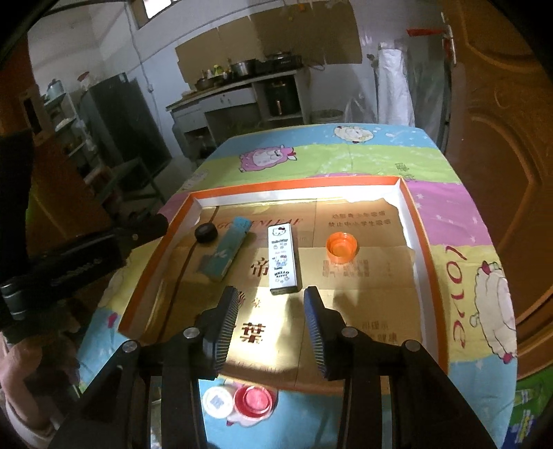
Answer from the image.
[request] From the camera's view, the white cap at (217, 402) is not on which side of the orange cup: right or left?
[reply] Right.
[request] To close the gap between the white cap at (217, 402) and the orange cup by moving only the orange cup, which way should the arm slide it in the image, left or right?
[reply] Left.
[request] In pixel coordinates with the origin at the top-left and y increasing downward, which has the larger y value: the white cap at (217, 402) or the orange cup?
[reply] The white cap.
